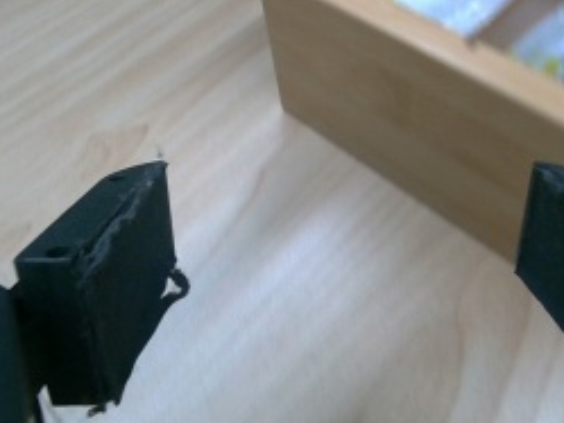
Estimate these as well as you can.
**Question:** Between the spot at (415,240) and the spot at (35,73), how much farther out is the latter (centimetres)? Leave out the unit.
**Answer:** 7.8

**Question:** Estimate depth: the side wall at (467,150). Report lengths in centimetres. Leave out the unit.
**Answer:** 15.2

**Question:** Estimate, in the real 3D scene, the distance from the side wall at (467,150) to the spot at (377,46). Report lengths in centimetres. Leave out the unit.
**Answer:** 4.3

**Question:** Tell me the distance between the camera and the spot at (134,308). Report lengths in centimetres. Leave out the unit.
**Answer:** 8.1

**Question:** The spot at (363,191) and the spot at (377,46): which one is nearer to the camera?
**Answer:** spot at (377,46)

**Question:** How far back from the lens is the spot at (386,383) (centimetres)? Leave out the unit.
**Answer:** 16.3

